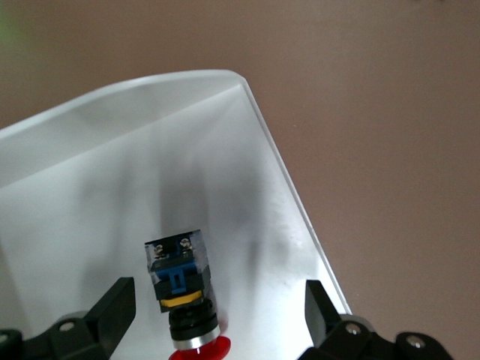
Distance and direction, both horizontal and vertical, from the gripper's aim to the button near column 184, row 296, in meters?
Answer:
0.023 m left, then 0.007 m down
